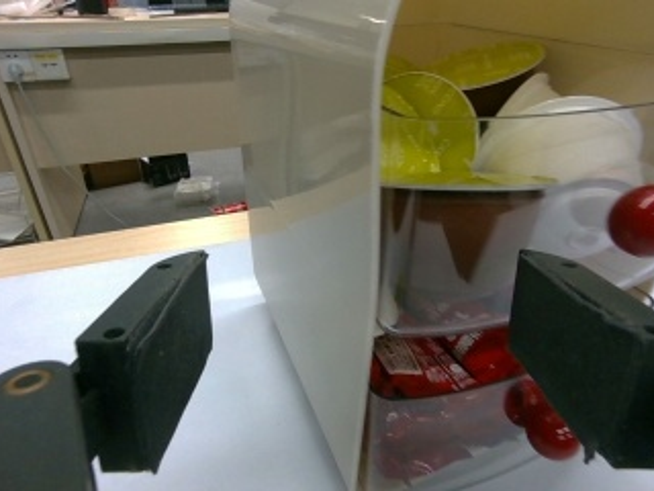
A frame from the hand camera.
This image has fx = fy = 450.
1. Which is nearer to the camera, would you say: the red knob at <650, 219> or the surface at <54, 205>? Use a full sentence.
Of the red knob at <650, 219> and the surface at <54, 205>, nearest the camera position is the red knob at <650, 219>.
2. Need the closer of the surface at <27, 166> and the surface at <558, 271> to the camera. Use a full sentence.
In this photo, of the surface at <27, 166> and the surface at <558, 271>, the one closer to the camera is the surface at <558, 271>.
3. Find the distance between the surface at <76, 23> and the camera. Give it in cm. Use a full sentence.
The surface at <76, 23> has a depth from the camera of 124.0 centimeters.
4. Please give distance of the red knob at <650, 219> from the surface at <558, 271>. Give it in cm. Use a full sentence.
The segment joining the red knob at <650, 219> and the surface at <558, 271> has a length of 3.4 centimeters.
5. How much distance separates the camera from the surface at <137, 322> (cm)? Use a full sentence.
Measured from the camera, the surface at <137, 322> is 7.2 centimeters away.
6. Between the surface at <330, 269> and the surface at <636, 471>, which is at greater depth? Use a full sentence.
Measured from the camera, the farther of the surface at <330, 269> and the surface at <636, 471> is the surface at <636, 471>.
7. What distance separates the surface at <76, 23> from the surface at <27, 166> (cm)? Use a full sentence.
Measured point to point, the surface at <76, 23> and the surface at <27, 166> are 45.9 centimeters apart.
